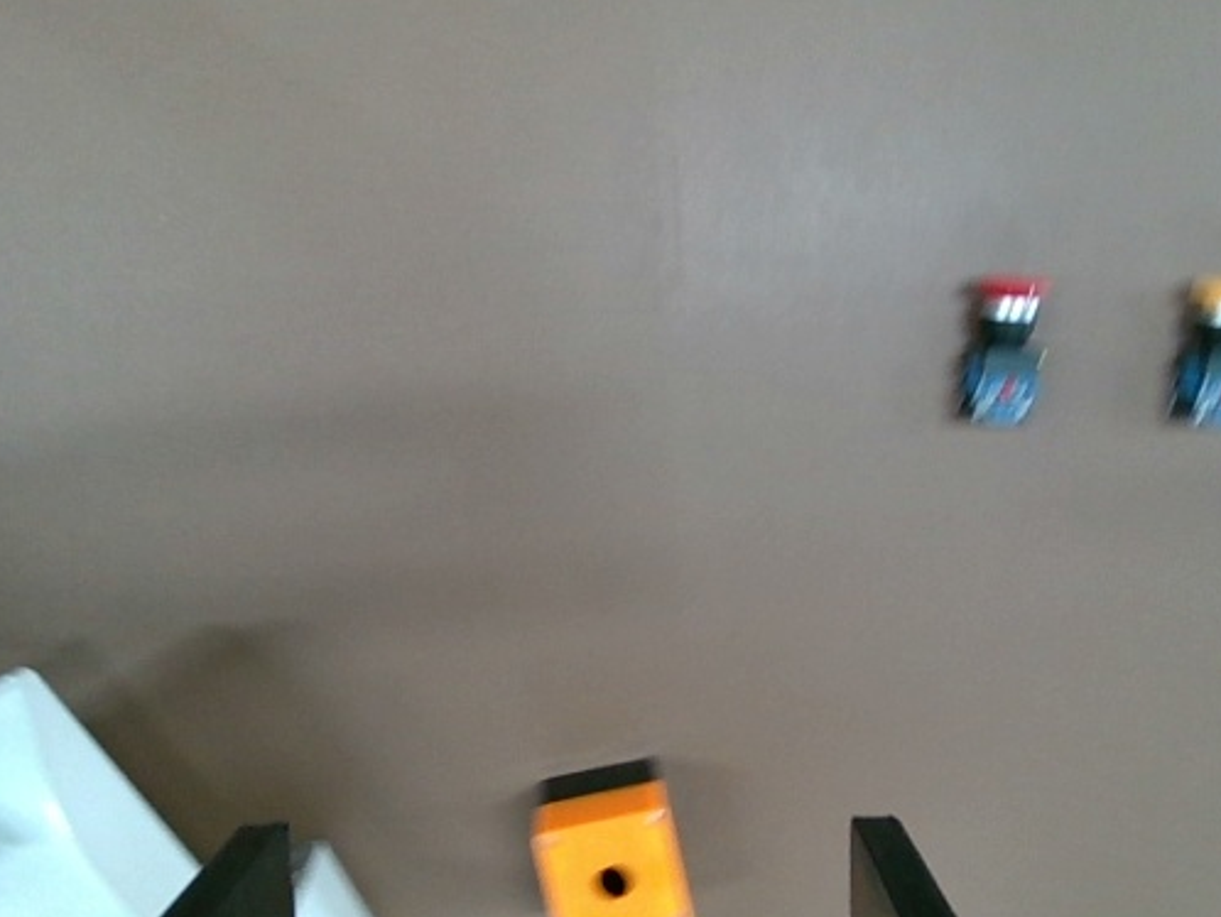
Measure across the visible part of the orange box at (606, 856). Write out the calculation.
True span ≈ 8.1 cm
Endpoints: (537, 872), (678, 841)
Apparent span = sqrt((678 - 537)^2 + (872 - 841)^2) = 144 px
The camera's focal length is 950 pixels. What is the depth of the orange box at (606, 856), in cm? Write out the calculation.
Distance = focal length * true span / apparent span = 950 * 8.1 / 144 = 53.4 cm
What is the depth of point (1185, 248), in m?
0.54
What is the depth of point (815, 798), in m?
0.59
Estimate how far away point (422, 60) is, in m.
0.50
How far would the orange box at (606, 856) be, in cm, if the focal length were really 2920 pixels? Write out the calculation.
Distance = focal length * true span / apparent span = 2920 * 8.1 / 144 = 164.2 cm
